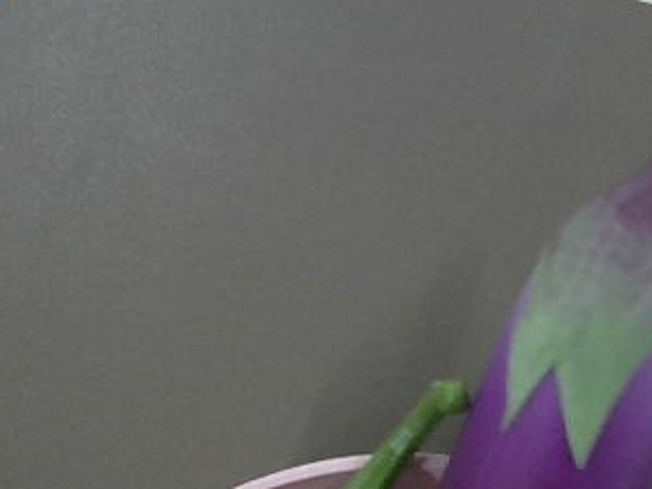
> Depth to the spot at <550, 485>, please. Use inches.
6.6 inches
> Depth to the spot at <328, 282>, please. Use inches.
10.2 inches
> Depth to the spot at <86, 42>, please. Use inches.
11.8 inches
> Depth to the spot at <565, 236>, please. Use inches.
7.5 inches
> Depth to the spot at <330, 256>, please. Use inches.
10.3 inches
